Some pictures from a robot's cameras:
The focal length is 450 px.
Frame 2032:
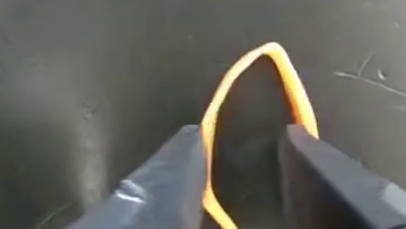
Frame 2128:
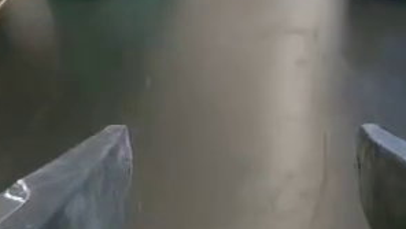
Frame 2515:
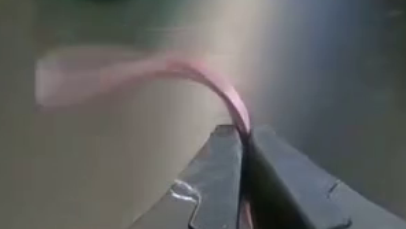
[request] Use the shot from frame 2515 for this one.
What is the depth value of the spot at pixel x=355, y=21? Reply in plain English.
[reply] The distance from the camera to the spot at pixel x=355, y=21 comes out to 28.5 centimetres.
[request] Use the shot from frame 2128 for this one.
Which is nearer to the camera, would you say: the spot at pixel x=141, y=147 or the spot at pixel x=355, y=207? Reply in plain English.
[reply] Looking at the spot at pixel x=141, y=147 and the spot at pixel x=355, y=207, what sits nearer the lens is the spot at pixel x=355, y=207.
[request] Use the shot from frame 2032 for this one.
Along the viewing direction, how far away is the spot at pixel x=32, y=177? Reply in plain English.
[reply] From the lens, the spot at pixel x=32, y=177 is about 11.9 centimetres away.
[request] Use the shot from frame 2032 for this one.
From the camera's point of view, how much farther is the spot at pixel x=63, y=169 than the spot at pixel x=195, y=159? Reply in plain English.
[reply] Compared with the spot at pixel x=195, y=159, the spot at pixel x=63, y=169 is farther from the lens by 2.4 centimetres.
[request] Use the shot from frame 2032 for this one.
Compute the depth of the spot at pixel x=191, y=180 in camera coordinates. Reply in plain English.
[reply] The camera is separated from the spot at pixel x=191, y=180 by 8.5 centimetres.
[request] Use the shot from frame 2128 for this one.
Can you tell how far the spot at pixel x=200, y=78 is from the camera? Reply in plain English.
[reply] From the lens, the spot at pixel x=200, y=78 is about 31.5 centimetres away.
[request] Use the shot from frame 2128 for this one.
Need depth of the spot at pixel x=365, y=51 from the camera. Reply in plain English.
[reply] The distance from the camera to the spot at pixel x=365, y=51 comes out to 30.1 centimetres.
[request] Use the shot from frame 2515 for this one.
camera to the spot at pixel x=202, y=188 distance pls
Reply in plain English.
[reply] Relative to the camera, the spot at pixel x=202, y=188 sits at a depth of 7.4 centimetres.
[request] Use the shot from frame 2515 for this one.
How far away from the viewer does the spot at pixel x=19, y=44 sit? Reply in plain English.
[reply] The distance from the camera to the spot at pixel x=19, y=44 is 26.9 centimetres.
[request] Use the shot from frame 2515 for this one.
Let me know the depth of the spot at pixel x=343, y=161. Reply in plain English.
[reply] The depth at the spot at pixel x=343, y=161 is 23.2 centimetres.
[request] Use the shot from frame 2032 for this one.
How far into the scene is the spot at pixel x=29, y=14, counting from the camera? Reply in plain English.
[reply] Looking through the camera, the spot at pixel x=29, y=14 is about 12.1 centimetres away.
